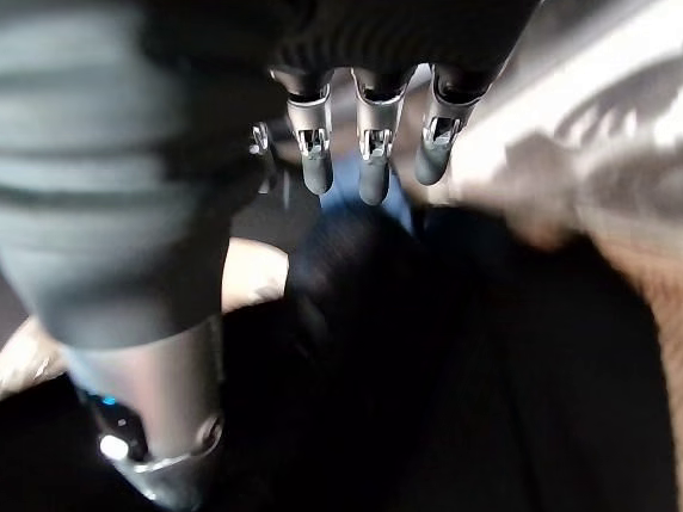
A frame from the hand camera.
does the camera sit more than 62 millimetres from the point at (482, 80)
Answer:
yes
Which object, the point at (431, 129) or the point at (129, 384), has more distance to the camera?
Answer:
the point at (431, 129)
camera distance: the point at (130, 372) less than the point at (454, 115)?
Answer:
yes
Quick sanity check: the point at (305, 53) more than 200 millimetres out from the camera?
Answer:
no
